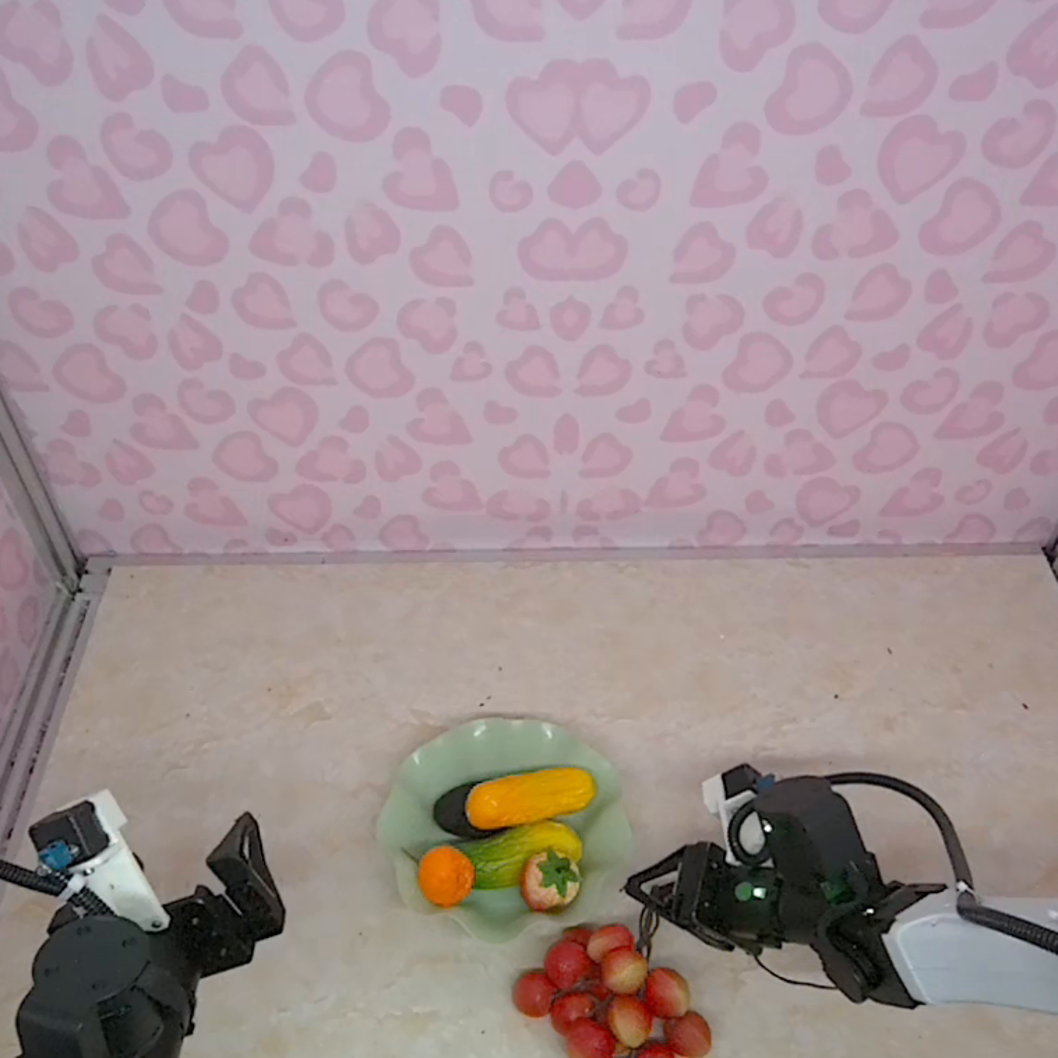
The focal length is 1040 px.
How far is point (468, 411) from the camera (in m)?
1.12
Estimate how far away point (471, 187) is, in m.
0.94
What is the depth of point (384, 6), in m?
0.83
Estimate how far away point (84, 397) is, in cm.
109.5
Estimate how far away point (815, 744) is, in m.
1.07
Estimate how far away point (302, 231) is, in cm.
97.0
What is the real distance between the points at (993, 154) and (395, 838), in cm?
80.8
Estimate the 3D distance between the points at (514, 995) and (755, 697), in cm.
41.6
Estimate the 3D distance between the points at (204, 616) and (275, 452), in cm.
20.3
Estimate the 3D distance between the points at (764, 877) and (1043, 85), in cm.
70.1
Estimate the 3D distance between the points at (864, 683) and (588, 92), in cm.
63.9
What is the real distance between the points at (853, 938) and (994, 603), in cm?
63.4
